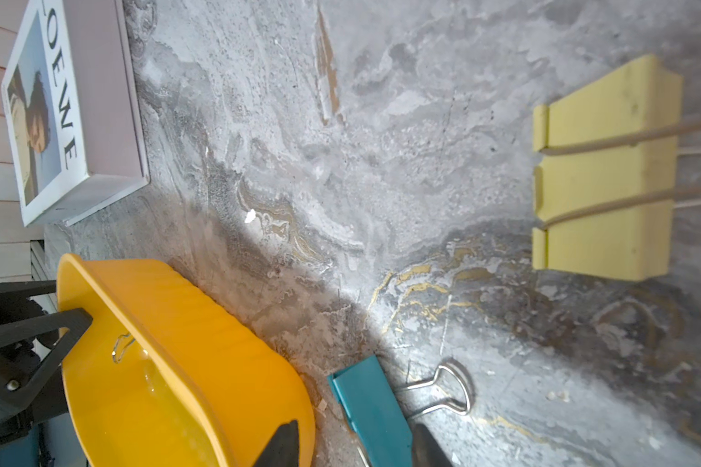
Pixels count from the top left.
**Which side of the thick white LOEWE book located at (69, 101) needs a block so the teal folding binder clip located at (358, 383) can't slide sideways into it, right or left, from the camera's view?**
Right.

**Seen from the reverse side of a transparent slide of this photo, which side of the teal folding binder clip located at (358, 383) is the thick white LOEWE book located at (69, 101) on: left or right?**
Right.

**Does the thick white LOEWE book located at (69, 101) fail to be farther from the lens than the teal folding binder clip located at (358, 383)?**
No.

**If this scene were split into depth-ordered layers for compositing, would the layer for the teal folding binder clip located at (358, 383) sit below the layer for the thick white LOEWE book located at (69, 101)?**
No.

